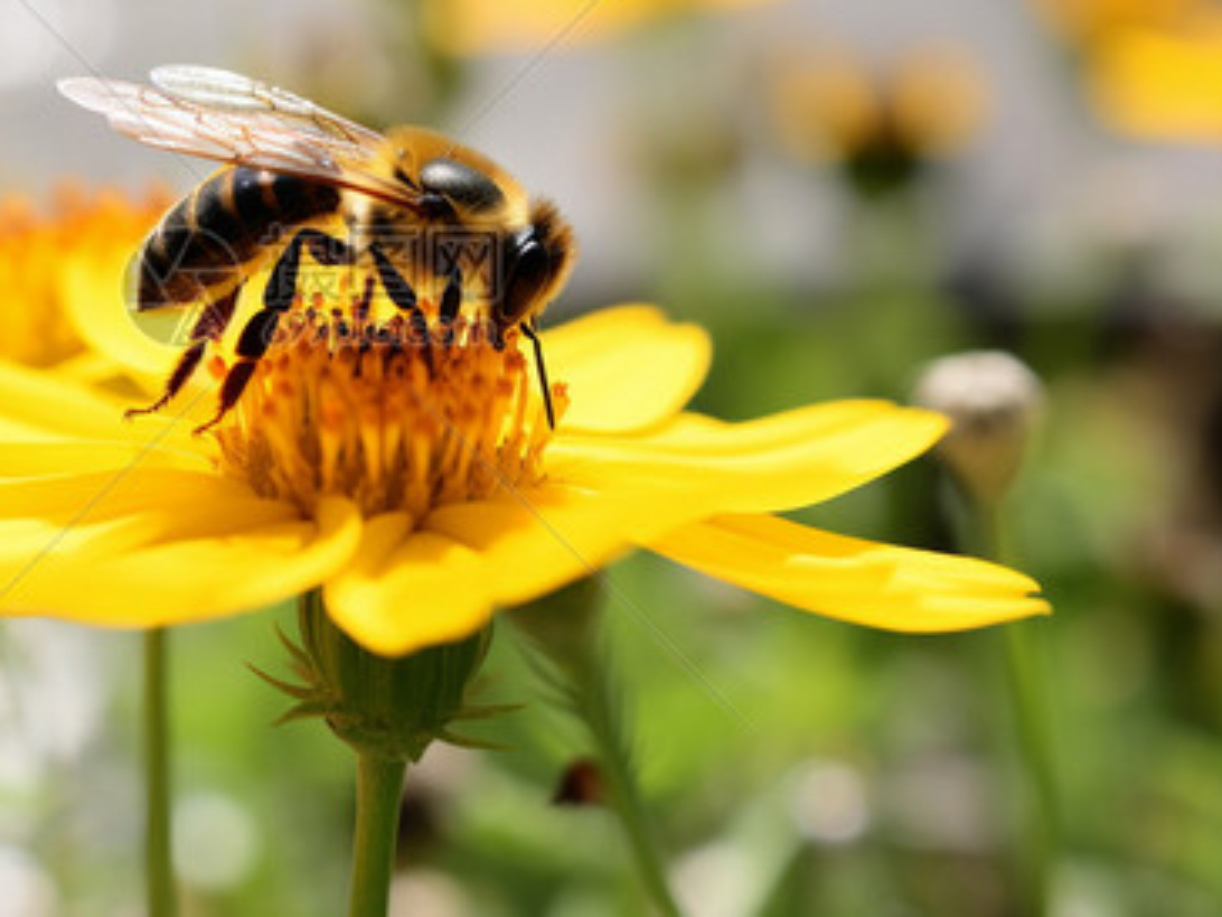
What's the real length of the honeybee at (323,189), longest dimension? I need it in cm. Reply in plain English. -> Physically, the honeybee at (323,189) is about 1.7 cm in length.
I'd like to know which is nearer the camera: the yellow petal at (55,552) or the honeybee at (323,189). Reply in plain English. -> Between the honeybee at (323,189) and the yellow petal at (55,552), the nearer to the camera turns out to be the yellow petal.
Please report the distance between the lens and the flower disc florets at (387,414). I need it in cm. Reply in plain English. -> Judging by eye, the flower disc florets at (387,414) are 10.4 cm from the camera.
